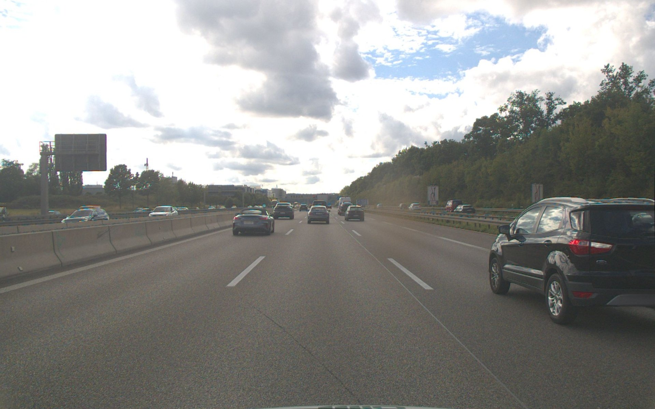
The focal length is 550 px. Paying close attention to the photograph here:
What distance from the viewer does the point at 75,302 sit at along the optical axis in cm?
857

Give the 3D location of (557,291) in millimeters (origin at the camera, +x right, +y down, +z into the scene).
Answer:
(3120, 1191, 7639)

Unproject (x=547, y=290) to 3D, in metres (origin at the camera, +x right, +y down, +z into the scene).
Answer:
(3.06, 1.22, 7.87)

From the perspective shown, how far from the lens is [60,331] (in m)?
6.63

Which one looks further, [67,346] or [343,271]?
[343,271]

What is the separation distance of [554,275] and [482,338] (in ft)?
6.21

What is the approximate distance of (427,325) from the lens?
7180 mm

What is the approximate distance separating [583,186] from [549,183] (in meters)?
9.74

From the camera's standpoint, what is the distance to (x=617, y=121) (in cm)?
5351

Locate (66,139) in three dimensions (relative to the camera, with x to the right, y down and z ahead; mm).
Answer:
(-26297, -5776, 54431)

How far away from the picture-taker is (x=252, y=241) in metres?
22.5

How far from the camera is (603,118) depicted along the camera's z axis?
6151 cm

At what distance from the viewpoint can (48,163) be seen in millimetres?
53757

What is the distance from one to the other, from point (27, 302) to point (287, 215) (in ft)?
152

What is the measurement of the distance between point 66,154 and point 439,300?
52.8m

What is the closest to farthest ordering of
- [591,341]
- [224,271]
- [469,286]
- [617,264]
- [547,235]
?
1. [617,264]
2. [591,341]
3. [547,235]
4. [469,286]
5. [224,271]

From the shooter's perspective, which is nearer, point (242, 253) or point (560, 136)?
point (242, 253)

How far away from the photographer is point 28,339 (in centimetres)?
627

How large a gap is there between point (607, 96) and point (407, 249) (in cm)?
5391

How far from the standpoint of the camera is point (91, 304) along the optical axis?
27.4ft

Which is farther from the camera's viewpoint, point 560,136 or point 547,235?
point 560,136

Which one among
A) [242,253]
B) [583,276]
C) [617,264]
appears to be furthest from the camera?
[242,253]

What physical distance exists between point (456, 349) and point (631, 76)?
74225mm
